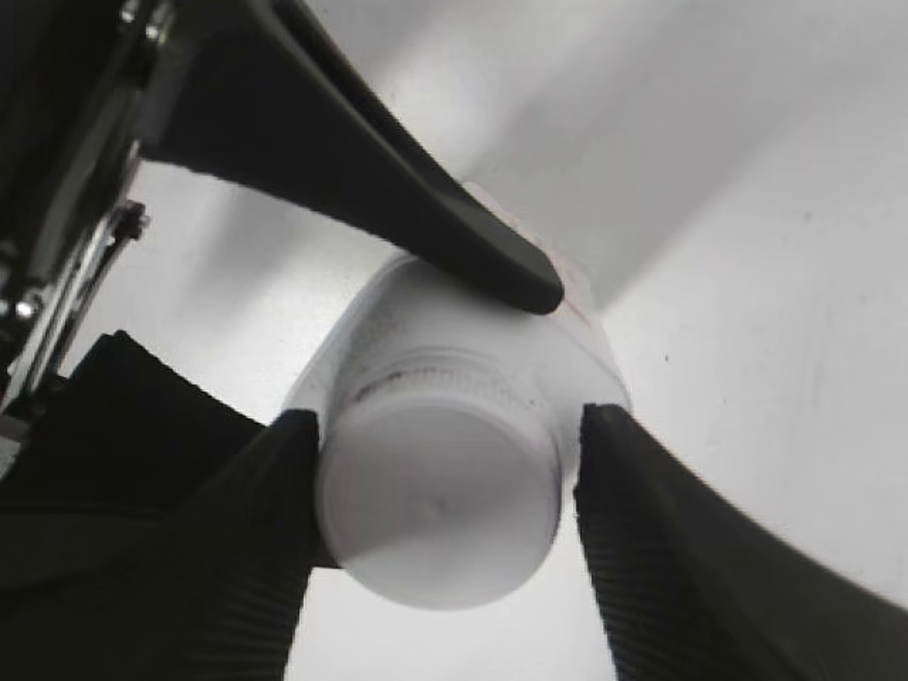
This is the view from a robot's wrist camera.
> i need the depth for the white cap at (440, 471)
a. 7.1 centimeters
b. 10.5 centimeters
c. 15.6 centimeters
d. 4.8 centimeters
b
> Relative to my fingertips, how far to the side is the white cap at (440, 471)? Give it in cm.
Left by 0.2 centimeters.
